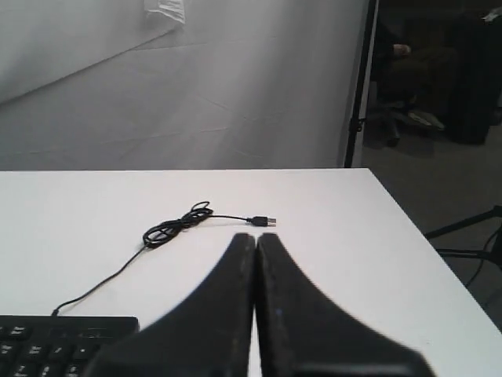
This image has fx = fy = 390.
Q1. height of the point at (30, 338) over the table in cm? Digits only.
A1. 2.3

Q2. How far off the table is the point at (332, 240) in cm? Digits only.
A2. 0.0

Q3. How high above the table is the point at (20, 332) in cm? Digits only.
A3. 2.6

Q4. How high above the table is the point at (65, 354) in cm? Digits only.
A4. 2.2

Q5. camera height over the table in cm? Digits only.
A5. 29.6

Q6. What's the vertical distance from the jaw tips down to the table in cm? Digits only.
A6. 21.3

